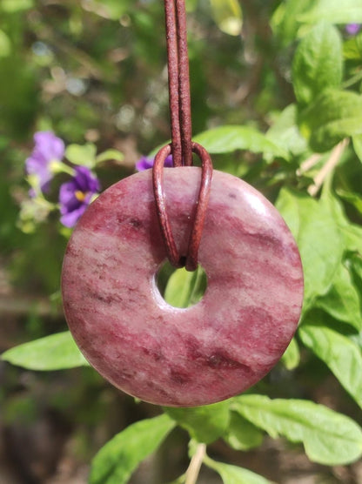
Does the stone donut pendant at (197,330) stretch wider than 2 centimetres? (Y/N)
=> Y
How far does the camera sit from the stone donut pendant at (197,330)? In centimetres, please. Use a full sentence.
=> The distance between the lens and the stone donut pendant at (197,330) is 15.8 centimetres.
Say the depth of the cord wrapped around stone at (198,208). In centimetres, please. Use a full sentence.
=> Along the camera's viewing axis, the cord wrapped around stone at (198,208) is 15.4 centimetres out.
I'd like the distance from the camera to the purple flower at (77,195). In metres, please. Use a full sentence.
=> Relative to the camera, the purple flower at (77,195) sits at a depth of 0.220 metres.
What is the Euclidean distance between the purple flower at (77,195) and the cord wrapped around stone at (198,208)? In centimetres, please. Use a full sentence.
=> The actual distance between the purple flower at (77,195) and the cord wrapped around stone at (198,208) is close to 7.2 centimetres.
